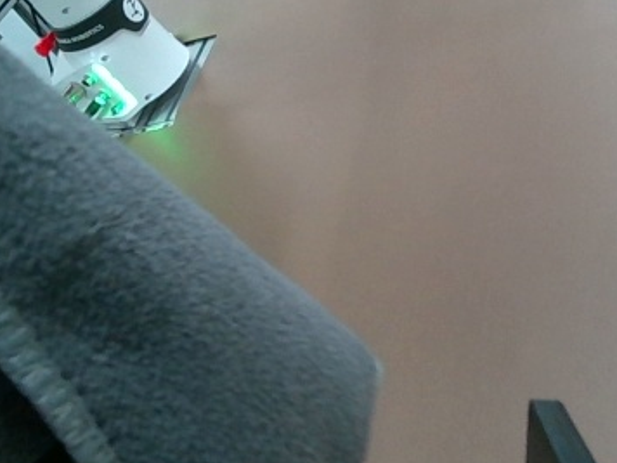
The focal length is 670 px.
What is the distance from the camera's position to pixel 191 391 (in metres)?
0.130

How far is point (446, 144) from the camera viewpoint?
656 millimetres

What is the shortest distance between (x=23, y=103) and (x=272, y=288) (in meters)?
0.060

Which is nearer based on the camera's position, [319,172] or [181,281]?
[181,281]

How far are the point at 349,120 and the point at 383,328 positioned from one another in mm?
278

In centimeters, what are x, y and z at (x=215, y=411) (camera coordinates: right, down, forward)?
(-1.7, 3.4, 13.2)

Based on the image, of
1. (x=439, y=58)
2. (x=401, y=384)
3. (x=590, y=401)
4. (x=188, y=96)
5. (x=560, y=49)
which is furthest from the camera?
(x=188, y=96)

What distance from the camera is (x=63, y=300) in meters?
0.120

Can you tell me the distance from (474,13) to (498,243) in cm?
34.3

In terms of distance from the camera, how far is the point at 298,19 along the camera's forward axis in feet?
3.075

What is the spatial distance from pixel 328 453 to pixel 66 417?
5.4 centimetres

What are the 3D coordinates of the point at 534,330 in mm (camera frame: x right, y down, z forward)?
(170, 74, 496)

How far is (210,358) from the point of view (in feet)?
0.434

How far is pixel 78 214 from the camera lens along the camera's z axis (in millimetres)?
120

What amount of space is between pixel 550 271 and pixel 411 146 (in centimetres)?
21.6

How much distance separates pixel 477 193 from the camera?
600mm

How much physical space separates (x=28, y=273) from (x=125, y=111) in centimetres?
86.6

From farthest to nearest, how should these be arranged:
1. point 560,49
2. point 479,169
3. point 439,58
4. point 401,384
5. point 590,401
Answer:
point 439,58 → point 560,49 → point 479,169 → point 401,384 → point 590,401

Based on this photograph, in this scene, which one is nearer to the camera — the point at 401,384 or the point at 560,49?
the point at 401,384

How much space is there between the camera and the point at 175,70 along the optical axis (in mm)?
943

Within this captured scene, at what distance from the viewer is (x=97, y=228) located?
0.122 metres

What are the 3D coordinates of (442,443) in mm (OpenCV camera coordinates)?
(96, 149, 479)

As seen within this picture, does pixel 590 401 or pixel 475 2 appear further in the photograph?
pixel 475 2
